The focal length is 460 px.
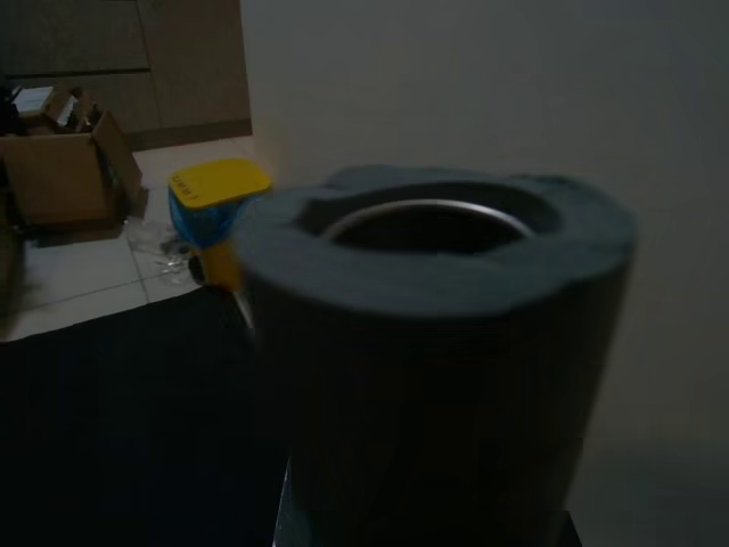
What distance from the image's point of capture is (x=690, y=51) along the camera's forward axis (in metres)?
0.316

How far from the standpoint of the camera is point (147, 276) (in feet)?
3.910

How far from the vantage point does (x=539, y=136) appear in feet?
1.423

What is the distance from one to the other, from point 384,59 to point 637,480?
56.0cm

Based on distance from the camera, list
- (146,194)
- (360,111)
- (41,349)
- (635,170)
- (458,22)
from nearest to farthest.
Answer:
1. (635,170)
2. (458,22)
3. (360,111)
4. (41,349)
5. (146,194)

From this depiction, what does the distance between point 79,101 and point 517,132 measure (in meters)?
1.346

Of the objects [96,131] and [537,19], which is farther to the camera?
[96,131]

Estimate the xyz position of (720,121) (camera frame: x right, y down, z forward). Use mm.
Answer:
(243, -98, 311)

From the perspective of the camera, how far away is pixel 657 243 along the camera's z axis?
1.205 ft

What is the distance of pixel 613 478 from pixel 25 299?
1.238 metres

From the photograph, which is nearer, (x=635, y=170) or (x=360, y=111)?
(x=635, y=170)

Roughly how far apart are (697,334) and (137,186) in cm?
150.6

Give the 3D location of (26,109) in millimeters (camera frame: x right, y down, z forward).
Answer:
(-855, -397, 1172)

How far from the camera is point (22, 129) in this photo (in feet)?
3.909

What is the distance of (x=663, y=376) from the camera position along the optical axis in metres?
0.393

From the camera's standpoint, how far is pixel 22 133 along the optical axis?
119.7cm

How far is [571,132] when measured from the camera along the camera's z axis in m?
0.405

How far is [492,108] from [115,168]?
3.943 ft

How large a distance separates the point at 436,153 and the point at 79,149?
1073 millimetres

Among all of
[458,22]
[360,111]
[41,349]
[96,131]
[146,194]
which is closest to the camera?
[458,22]

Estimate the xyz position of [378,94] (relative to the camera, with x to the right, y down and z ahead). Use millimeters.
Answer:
(22, -238, 635)

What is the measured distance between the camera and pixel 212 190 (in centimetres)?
105.9

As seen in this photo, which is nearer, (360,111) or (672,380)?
(672,380)
